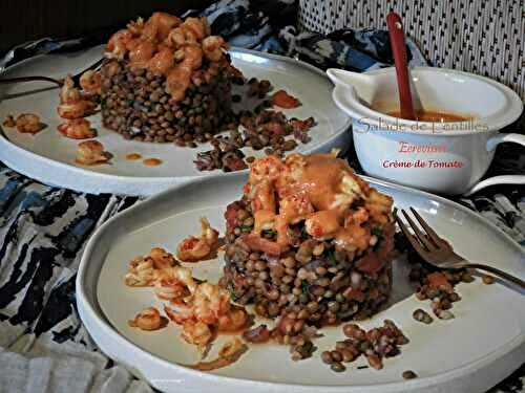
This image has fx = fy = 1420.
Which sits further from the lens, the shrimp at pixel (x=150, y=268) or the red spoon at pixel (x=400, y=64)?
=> red spoon
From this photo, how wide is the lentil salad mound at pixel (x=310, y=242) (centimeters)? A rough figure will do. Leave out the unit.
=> 9
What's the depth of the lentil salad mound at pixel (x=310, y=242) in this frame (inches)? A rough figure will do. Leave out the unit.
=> 27
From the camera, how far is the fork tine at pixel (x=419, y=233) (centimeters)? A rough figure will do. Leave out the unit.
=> 75
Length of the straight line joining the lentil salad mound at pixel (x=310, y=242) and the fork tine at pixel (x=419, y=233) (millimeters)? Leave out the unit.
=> 92
